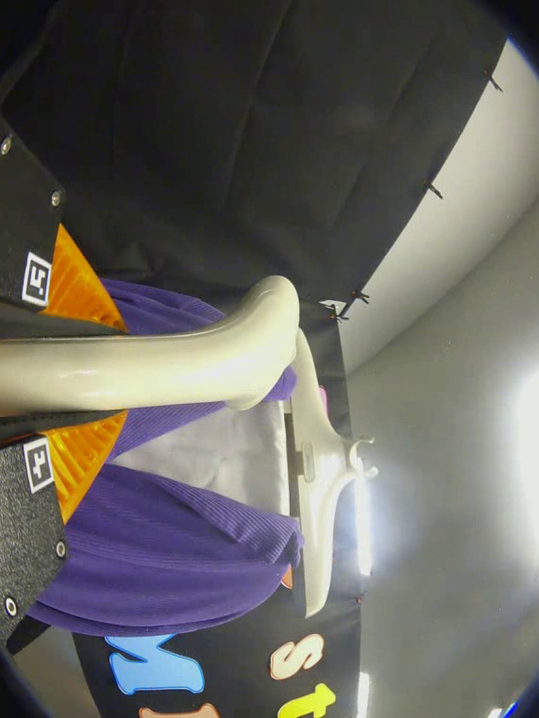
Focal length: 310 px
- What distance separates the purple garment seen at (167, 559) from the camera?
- 20.0 cm
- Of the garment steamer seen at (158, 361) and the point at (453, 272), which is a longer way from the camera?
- the point at (453, 272)
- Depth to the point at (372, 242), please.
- 97.2 cm
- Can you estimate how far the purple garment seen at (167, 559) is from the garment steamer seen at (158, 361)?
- 18.8 cm
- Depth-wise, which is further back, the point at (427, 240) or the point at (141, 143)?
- the point at (427, 240)
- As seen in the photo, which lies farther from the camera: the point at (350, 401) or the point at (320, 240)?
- the point at (350, 401)
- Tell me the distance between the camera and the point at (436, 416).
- 202.7 cm
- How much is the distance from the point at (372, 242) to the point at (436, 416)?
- 171.6 cm
